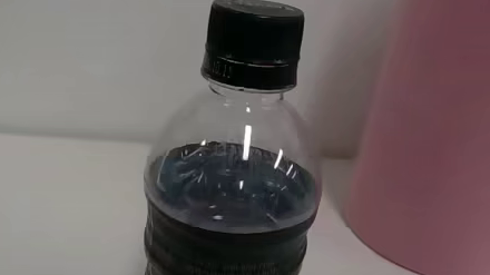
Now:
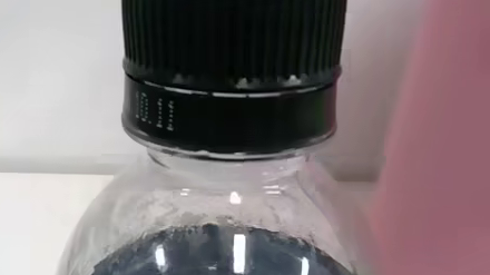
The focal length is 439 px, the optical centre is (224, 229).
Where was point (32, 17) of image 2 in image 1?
[88, 4]
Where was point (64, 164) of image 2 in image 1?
[100, 131]
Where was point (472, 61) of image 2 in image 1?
[430, 44]
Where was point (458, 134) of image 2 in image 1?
[420, 97]
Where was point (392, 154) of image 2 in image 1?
[374, 118]
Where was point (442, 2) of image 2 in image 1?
[411, 3]
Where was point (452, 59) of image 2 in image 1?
[417, 43]
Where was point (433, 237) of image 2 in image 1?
[402, 178]
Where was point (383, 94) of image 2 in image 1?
[369, 81]
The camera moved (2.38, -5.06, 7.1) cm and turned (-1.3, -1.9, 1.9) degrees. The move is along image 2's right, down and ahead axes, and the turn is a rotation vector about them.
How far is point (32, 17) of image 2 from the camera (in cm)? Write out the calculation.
Same point in image 1: (88, 4)
Lens distortion: small
With the camera's turn undone = (88, 4) rotated by (1.3, 1.9, -1.9) degrees = (95, -2)
Parallax in x = 95 - 32 = 63 px
Pixels from centre = 95 - 224 = -129 px
Depth = (focal length · move right - pixels from centre · move ahead) / parallax = (439 · 2.38 - (-129) · 7.1) / 63 = (1044.82 - (-915.9)) / 63 = 1960.72 / 63 = 31.1 cm
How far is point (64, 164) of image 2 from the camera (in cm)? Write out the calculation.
Same point in image 1: (100, 131)
Lens distortion: small
With the camera's turn undone = (100, 131) rotated by (1.3, 1.9, -1.9) degrees = (112, 125)
Parallax in x = 112 - 64 = 48 px
Pixels from centre = 112 - 224 = -112 px
Depth = (focal length · move right - pixels from centre · move ahead) / parallax = (439 · 2.38 - (-112) · 7.1) / 48 = (1044.82 - (-795.2)) / 48 = 1840.02 / 48 = 38.3 cm
